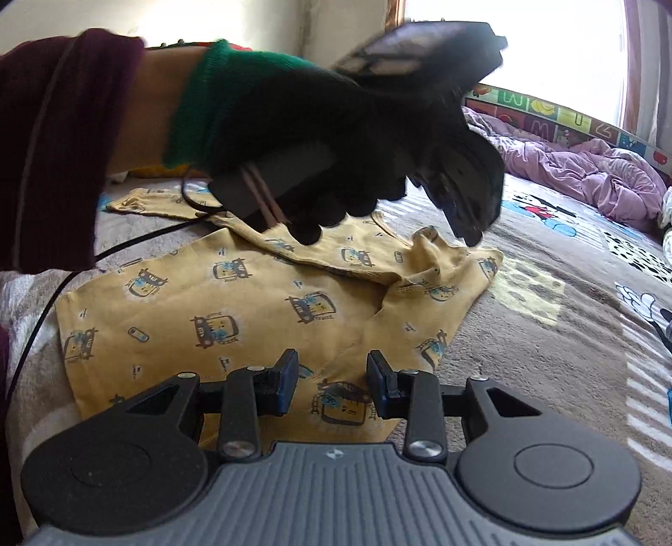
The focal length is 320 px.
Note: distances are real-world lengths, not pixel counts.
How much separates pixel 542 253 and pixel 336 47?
220.6cm

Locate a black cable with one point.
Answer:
(47, 309)

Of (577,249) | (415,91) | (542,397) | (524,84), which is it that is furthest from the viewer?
(524,84)

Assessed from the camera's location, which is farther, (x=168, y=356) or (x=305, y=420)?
(x=168, y=356)

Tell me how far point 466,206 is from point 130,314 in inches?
9.39

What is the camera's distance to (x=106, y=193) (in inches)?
16.51

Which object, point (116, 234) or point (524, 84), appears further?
point (524, 84)

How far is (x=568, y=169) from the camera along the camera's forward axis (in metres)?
1.032

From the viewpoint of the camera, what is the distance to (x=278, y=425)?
5.19 inches

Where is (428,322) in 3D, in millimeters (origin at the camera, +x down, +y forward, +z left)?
(33, 206, -62)

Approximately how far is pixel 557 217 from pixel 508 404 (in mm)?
715

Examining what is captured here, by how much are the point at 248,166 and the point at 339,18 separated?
241.0cm

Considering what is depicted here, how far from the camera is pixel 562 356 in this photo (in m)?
0.190

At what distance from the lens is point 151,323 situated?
0.181m

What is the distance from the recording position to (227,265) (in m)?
0.252

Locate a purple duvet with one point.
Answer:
(592, 173)

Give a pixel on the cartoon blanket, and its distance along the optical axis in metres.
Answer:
(549, 335), 0.214 metres

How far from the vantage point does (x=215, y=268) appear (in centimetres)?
24.5

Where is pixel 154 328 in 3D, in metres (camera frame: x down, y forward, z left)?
(0.035, 0.178, 0.116)

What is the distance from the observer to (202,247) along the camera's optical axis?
0.269 meters
